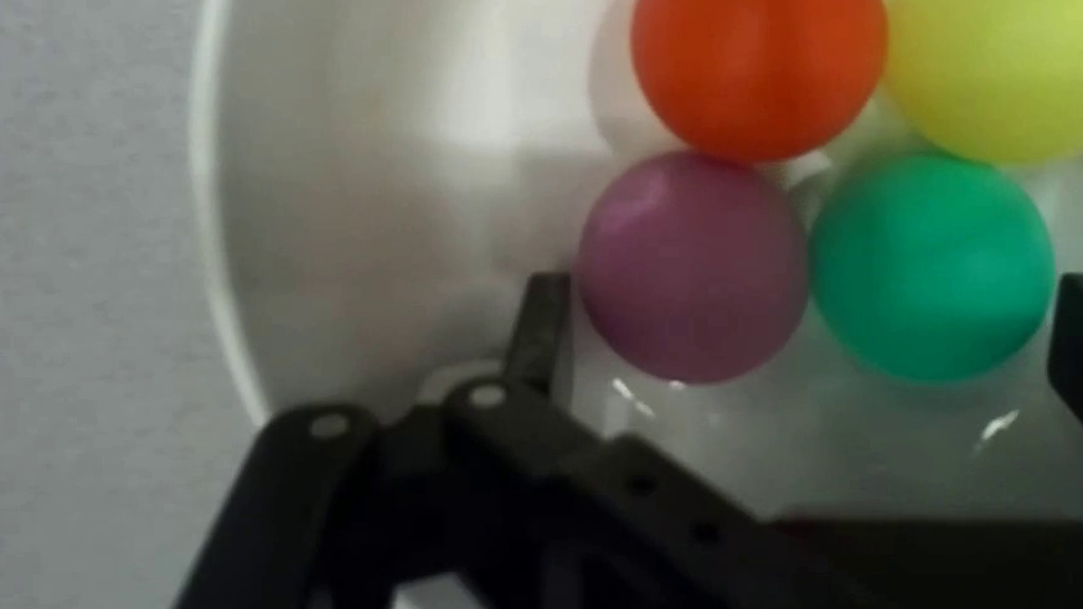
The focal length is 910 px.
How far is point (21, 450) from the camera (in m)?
0.21
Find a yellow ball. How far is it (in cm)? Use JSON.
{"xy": [1024, 36], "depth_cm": 13.6}
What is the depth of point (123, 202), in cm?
18.7
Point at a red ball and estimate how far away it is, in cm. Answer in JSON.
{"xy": [759, 36], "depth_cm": 13.2}
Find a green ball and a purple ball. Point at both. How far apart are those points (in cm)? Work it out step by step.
Green ball: pixel (933, 267), depth ≈ 14.9 cm
Purple ball: pixel (694, 267), depth ≈ 14.9 cm
Offset across the image ≈ 3.9 cm
Depth offset = 14.9 − 14.9 = 0.0 cm
Distance = √(offset across the image² + depth offset²) = √(3.9² + 0.0²) = 3.9 cm
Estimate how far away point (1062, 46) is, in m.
0.14
